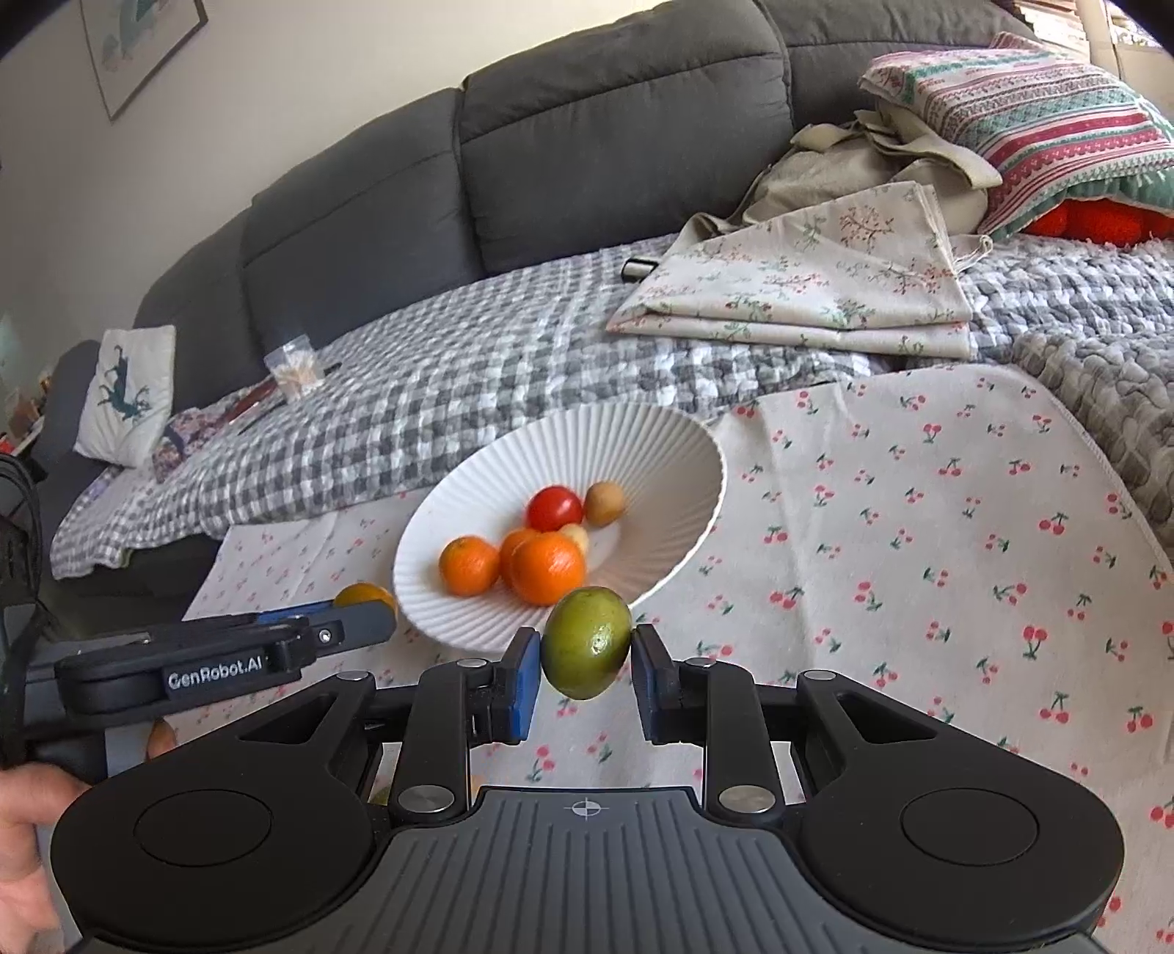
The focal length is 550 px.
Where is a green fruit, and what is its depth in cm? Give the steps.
Location: (588, 627)
Edge pixels: (567, 696), (603, 587)
Size in pixels = sqrt((603 - 567)**2 + (696 - 587)**2) = 115 px
Real size ~ 3.0 cm
Depth = focal length * real size / size in pixels = 550 * 3.0 / 115 = 14.3 cm
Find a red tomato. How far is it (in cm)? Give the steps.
Location: (552, 508)
Edge pixels: (526, 518), (579, 499)
Size in pixels = sqrt((579 - 526)**2 + (518 - 499)**2) = 56 px
Real size ~ 3.6 cm
Depth = focal length * real size / size in pixels = 550 * 3.6 / 56 = 35.4 cm
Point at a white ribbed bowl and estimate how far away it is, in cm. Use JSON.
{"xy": [666, 461], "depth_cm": 34.8}
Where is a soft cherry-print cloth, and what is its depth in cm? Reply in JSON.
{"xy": [923, 534], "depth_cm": 25.5}
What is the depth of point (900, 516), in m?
0.272
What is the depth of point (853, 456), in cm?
32.4
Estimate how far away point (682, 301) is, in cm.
42.2
